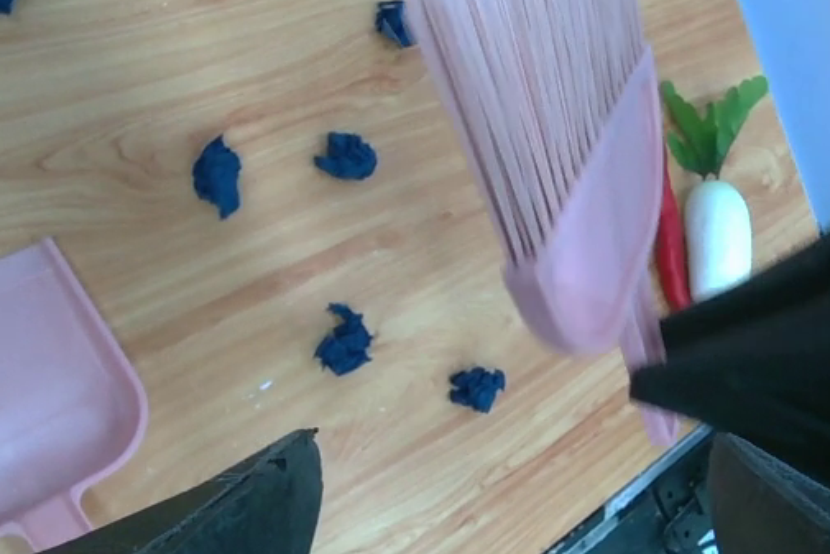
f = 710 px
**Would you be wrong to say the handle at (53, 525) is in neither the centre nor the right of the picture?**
No.

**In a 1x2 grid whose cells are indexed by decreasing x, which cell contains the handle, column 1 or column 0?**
Column 1.

